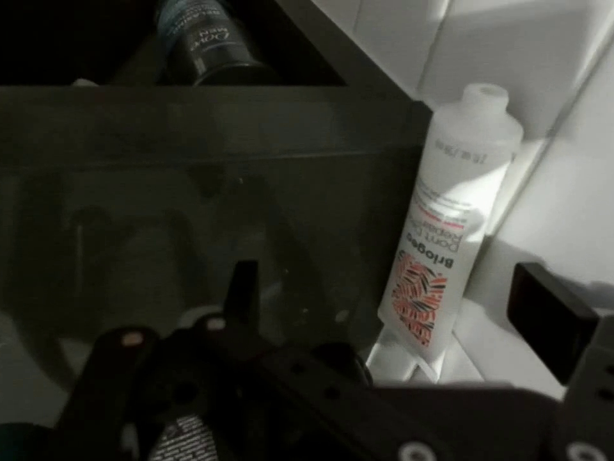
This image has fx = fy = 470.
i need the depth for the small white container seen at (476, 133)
14.5cm.

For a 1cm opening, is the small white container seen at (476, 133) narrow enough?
no

